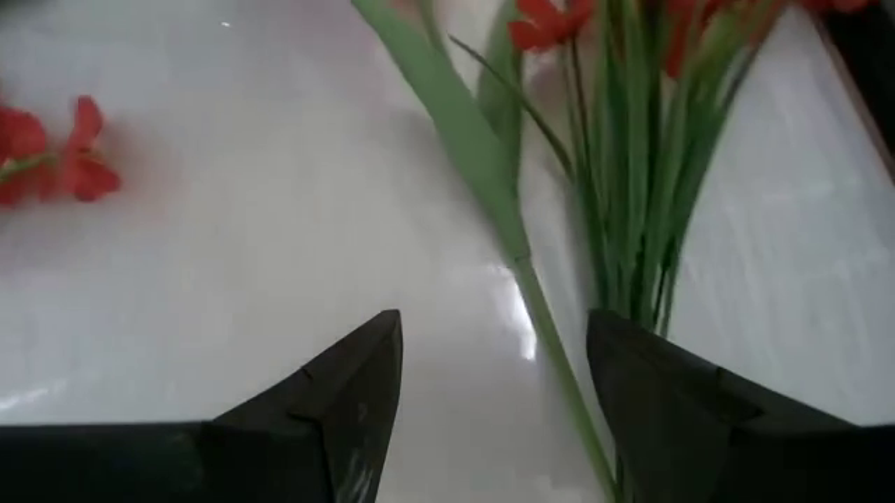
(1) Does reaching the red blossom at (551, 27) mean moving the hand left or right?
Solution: right
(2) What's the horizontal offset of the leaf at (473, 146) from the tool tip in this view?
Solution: 4 mm left
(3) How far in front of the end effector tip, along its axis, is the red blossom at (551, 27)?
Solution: 78 mm
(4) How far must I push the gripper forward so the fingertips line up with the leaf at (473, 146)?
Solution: 67 mm
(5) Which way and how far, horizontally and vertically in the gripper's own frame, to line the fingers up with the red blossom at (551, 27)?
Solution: 23 mm right and 75 mm up
